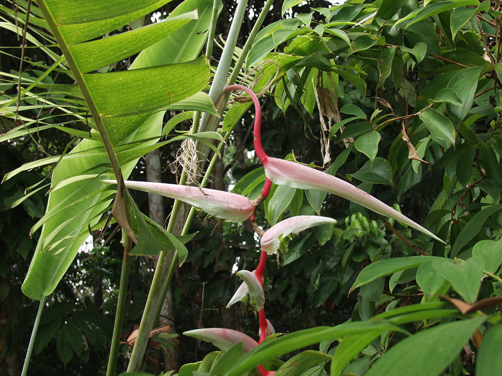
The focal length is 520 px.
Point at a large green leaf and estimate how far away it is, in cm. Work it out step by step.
Location: (389, 268)
Opposite edges: (350, 288), (442, 257)
Apparent size = sqrt((442 - 350)^2 + (288 - 257)^2) = 97 px
Actual size ≈ 9.4 cm
Depth = focal length * actual size / apparent size = 520 * 9.4 / 97 = 50.4 cm
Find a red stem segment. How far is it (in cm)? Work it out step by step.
Location: (257, 120)
Opposite edges: (241, 85), (265, 160)
Apparent size = sqrt((265 - 241)^2 + (160 - 85)^2) = 79 px
Actual size ≈ 8.8 cm
Depth = focal length * actual size / apparent size = 520 * 8.8 / 79 = 57.9 cm
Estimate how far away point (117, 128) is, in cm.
60.3
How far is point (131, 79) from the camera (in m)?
0.523
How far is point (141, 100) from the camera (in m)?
0.538
